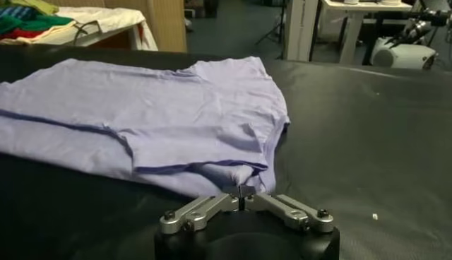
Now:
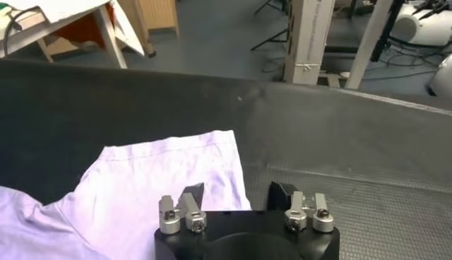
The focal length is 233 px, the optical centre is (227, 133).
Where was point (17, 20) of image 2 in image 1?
[83, 28]
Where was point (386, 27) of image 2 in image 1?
[366, 56]
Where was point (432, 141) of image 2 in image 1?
[345, 80]
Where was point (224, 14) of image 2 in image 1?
[228, 44]
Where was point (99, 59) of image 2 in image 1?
hidden
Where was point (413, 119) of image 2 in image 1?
[338, 72]
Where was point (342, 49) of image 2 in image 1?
hidden
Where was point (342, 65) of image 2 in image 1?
hidden
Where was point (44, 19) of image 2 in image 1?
[98, 30]
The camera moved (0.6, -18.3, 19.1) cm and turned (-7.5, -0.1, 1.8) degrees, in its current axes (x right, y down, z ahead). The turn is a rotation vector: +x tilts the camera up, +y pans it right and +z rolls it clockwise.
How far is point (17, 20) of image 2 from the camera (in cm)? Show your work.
Same point in image 1: (83, 28)
Lens distortion: small
Corrected for the turn = (83, 28) rotated by (7.5, 0.1, -1.8) degrees = (69, -6)
Parallax in x = 69 − 17 = 52 px
Pixels from centre = 69 − 227 = -158 px
Depth = (focal length × move right − pixels from centre × move ahead) ÷ parallax = (233 × 0.6 − (-158) × 19.1) ÷ 52 = (139.8 − (-3017.8)) ÷ 52 = 3157.6 ÷ 52 = 60.7 cm
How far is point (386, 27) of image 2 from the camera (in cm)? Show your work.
Same point in image 1: (366, 56)
Lens distortion: small
Corrected for the turn = (366, 56) rotated by (7.5, 0.1, -1.8) degrees = (371, 16)
Parallax in x = 371 − 386 = -15 px
Pixels from centre = 371 − 227 = 144 px
Depth = (focal length × move right − pixels from centre × move ahead) ÷ parallax = (233 × 0.6 − 144 × 19.1) ÷ (-15) = (139.8 − 2750.4) ÷ (-15) = -2610.6 ÷ (-15) = 174.0 cm
